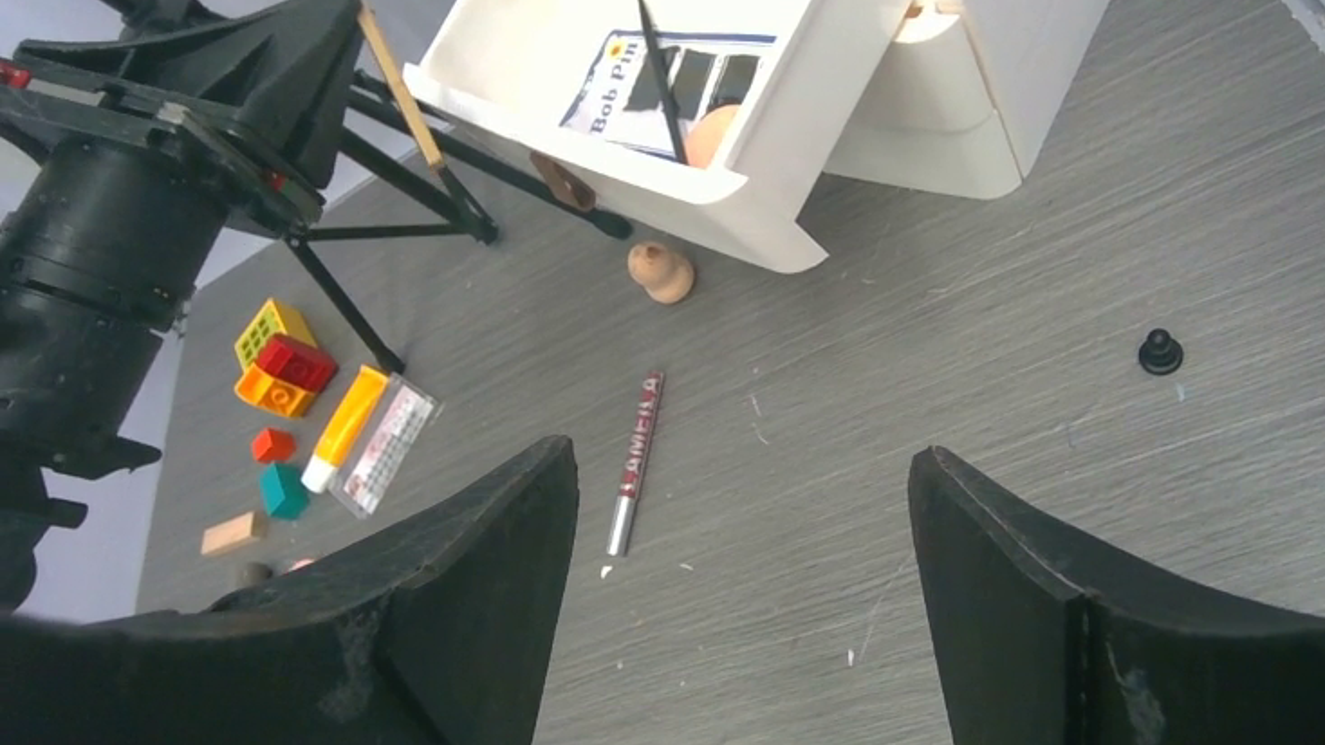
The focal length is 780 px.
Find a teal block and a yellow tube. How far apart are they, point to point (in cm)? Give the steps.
Teal block: pixel (284, 493), depth ≈ 69.5 cm
Yellow tube: pixel (363, 394), depth ≈ 70.7 cm
Difference across the image ≈ 11.1 cm
Depth difference = 70.7 − 69.5 = 1.2 cm
Straight-line distance = √(difference across the image² + depth difference²) = √(11.1² + 1.2²) = 11.2 cm
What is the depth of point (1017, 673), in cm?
9.0
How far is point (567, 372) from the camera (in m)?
0.613
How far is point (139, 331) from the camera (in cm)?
28.6
